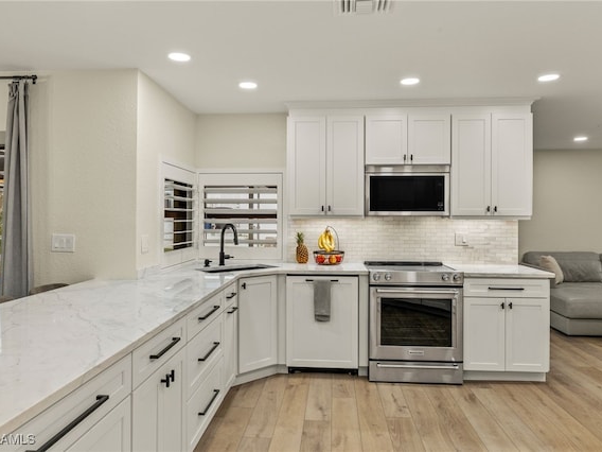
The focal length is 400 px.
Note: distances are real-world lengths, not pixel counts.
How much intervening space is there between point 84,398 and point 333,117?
3187 millimetres

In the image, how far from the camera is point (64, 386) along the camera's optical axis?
1064 mm

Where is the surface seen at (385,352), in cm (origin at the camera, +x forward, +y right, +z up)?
(348, 73, -109)

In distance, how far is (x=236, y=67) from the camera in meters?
2.92

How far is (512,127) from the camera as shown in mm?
3675

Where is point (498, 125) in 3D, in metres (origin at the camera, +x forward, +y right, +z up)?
(3.69, 1.81, 0.92)

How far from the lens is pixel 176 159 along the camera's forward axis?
12.1 ft

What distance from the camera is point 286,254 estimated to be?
420 cm

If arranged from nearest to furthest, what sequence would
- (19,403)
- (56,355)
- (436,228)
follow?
1. (19,403)
2. (56,355)
3. (436,228)

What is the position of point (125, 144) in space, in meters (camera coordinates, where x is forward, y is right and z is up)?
(2.96, -1.29, 0.60)

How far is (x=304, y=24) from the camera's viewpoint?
228cm

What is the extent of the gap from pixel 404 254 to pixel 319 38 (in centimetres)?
238

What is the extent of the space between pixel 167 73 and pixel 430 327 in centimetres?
295

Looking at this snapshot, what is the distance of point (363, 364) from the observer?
355 cm

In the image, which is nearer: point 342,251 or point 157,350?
point 157,350

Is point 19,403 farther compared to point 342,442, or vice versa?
point 342,442

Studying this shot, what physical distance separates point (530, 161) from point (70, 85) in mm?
3893

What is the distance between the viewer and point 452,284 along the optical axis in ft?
11.2

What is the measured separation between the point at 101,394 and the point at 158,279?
5.66ft

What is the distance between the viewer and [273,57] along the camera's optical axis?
2752mm

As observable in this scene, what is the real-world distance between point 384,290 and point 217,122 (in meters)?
2.41

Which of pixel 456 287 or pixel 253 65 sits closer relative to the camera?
pixel 253 65

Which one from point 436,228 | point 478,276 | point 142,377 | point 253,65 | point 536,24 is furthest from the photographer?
point 436,228
